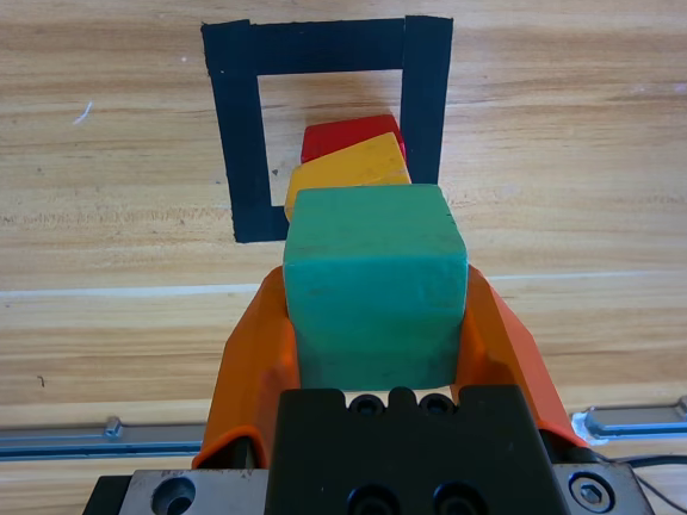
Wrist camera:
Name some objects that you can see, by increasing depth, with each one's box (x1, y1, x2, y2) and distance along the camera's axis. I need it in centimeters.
1. yellow block: [284, 132, 411, 221], 15.6 cm
2. red block: [301, 114, 406, 163], 19.5 cm
3. black tape square: [202, 17, 452, 243], 19.5 cm

